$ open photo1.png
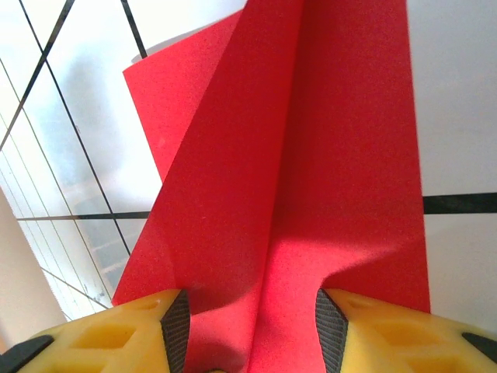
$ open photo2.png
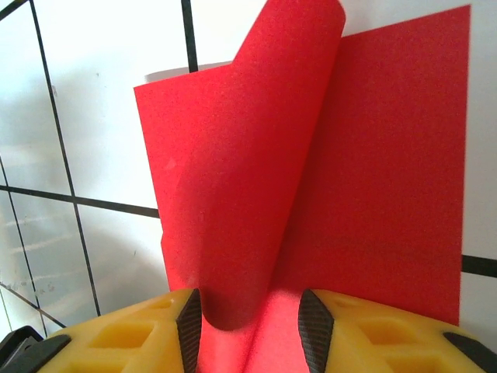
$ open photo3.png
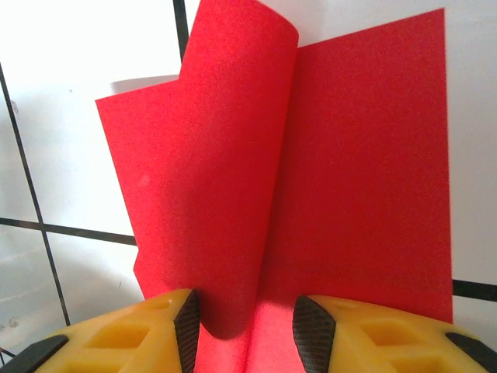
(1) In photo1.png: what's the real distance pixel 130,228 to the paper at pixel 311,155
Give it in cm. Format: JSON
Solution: {"answer_cm": 13.8}
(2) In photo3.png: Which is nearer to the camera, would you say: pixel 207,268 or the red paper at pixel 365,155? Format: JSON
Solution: {"answer": "red paper at pixel 365,155"}
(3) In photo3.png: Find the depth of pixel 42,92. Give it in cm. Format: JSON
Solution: {"answer_cm": 10.9}
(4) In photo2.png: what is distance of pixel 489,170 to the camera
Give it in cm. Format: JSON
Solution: {"answer_cm": 5.9}
